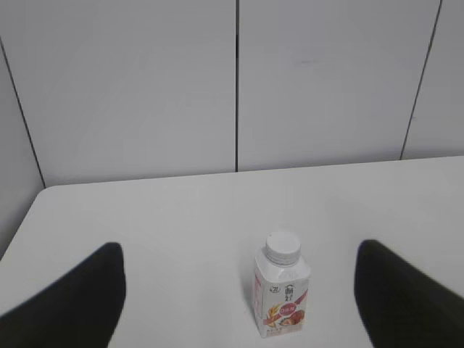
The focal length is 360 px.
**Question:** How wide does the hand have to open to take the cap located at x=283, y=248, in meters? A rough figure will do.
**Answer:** 0.04 m

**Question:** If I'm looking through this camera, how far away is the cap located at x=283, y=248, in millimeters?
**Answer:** 355 mm

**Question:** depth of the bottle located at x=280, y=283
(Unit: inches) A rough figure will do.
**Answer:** 14 in

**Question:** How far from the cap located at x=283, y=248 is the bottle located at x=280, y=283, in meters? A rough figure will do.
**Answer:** 0.03 m

